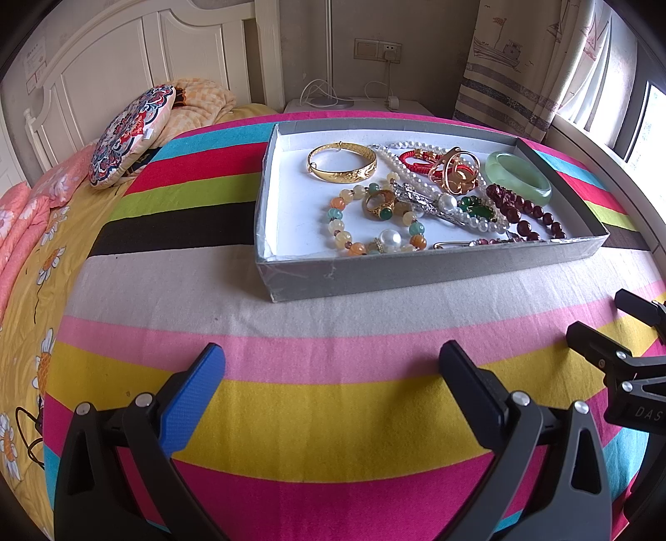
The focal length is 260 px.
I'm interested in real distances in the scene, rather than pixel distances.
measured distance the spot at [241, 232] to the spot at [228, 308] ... 2.2 in
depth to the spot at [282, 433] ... 3.8 in
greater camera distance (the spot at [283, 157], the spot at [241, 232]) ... the spot at [283, 157]
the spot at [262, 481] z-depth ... 3.3 in
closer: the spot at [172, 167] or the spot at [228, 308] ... the spot at [228, 308]
